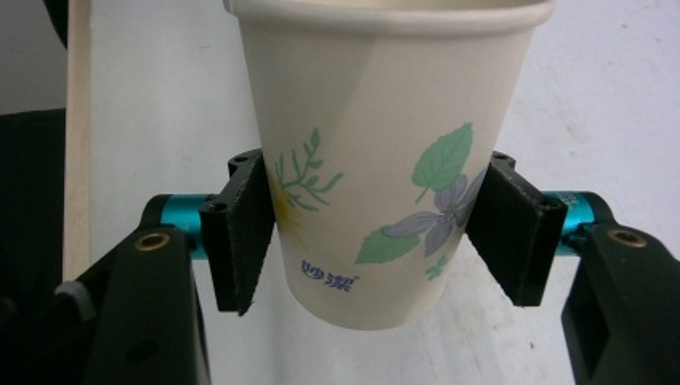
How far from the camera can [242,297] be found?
0.269 feet

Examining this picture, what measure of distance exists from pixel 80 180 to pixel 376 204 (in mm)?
161

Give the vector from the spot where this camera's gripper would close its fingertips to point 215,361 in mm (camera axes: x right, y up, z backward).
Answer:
(-62, -66, -35)

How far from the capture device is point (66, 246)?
6.07 inches

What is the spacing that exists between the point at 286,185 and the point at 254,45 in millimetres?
30

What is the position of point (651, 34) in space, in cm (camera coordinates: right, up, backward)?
(27.7, 14.0, -30.8)

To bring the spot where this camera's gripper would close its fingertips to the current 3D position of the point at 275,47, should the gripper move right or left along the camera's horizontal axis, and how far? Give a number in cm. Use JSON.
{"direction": "left", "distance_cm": 2.0}

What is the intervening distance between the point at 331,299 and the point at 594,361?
2.30 inches

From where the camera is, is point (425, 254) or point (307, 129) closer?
point (307, 129)

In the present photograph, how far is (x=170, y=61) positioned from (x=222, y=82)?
3.2cm

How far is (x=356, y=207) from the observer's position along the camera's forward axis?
0.074 m

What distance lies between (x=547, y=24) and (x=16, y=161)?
424 millimetres

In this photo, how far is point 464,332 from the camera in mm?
173

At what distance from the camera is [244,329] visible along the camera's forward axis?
15.5cm

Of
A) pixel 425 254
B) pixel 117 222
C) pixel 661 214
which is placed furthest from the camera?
pixel 661 214

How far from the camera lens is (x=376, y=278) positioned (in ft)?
0.288

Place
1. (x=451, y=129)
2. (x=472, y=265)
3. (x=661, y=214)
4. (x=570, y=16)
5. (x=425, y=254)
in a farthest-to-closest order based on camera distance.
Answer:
(x=570, y=16) → (x=661, y=214) → (x=472, y=265) → (x=425, y=254) → (x=451, y=129)

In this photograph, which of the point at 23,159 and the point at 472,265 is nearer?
the point at 472,265

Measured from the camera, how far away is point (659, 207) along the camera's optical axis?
0.231m

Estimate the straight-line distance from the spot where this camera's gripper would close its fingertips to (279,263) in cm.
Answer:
7.4

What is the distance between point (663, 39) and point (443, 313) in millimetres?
334

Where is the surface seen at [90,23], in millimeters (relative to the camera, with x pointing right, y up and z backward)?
(-145, 98, -201)

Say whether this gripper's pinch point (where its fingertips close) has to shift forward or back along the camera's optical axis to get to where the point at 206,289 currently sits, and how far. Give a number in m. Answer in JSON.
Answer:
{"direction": "forward", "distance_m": 0.045}

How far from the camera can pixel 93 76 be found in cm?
18.8

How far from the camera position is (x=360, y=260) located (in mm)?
84

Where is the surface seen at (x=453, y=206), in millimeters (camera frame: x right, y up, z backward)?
(26, -3, -81)

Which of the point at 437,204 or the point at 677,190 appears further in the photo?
the point at 677,190
